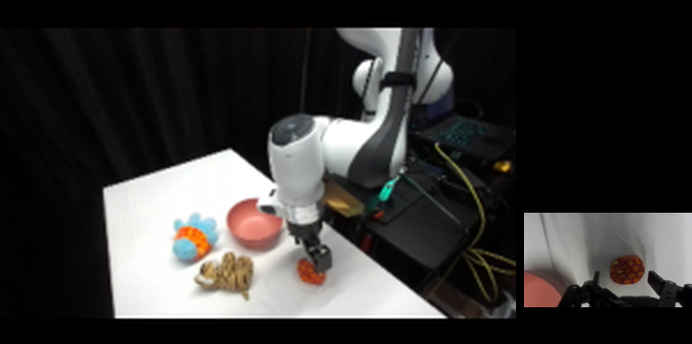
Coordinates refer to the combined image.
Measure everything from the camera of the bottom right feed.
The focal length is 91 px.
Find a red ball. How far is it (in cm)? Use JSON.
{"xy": [627, 269], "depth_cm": 16.2}
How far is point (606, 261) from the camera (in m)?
0.205
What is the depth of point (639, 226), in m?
0.198
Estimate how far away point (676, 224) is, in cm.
19.9
